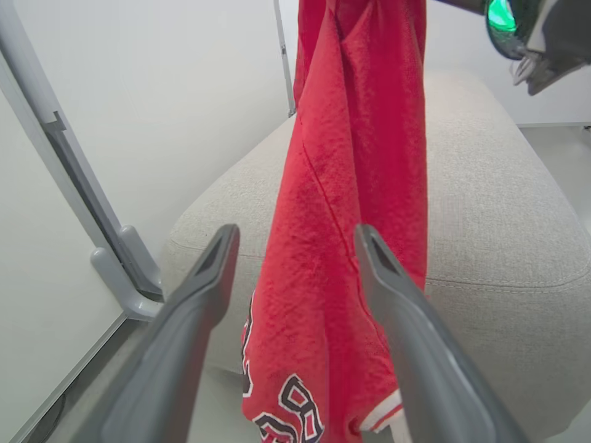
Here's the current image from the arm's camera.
Question: Depth reading at the point at (65, 239)? No need to be exact.
Answer: About 550 mm.

Question: From the camera, how far is the point at (484, 63)? No need to be exact.
Answer: About 1049 mm.

Question: I need the depth offset of the point at (191, 127) relative to the point at (194, 309), please. No need to be exact.
Answer: About 761 mm.

Question: Compare the depth of the point at (108, 104) and the point at (153, 108); which is closer to the camera?
Answer: The point at (108, 104).

